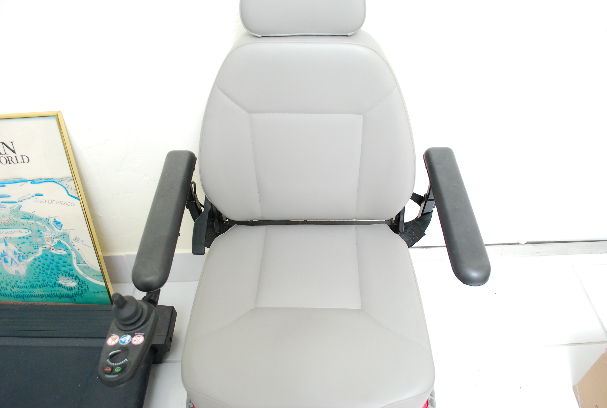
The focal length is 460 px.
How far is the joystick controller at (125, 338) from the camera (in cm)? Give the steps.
Edges: (130, 295), (114, 386)
Actual span ≈ 14.5 cm
Span in pixels = √((130 − 114)² + (386 − 295)²) = 92 px
Depth = focal length × actual span / span in pixels = 460 × 14.5 / 92 = 72.5 cm
